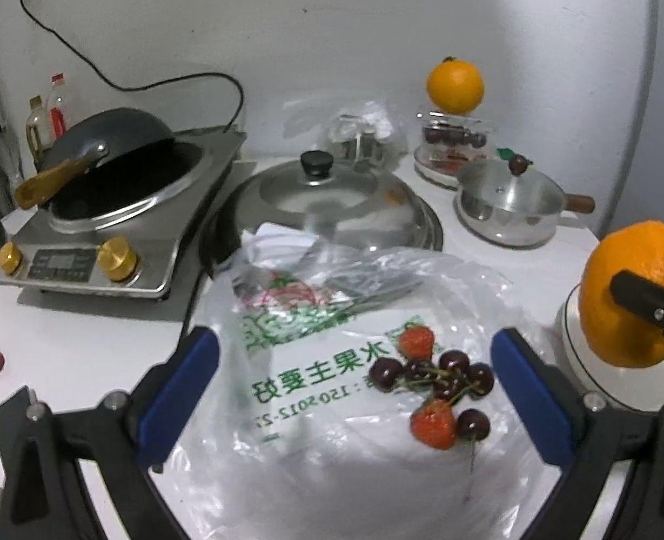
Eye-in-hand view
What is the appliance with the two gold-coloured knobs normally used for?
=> It is normally used for heating cookware to cook food.
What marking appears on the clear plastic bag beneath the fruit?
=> Green printed Chinese characters
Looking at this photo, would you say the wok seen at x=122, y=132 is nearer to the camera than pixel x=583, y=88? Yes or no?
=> Yes.
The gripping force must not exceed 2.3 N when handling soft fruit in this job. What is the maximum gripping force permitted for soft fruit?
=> The maximum permitted gripping force is 2.3 N.
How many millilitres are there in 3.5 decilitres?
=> There are 350 millilitres in 3.5 decilitres.
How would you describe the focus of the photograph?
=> The image is somewhat soft, with limited fine detail.
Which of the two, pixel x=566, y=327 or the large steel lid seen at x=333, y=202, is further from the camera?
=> Farther: the large steel lid seen at x=333, y=202
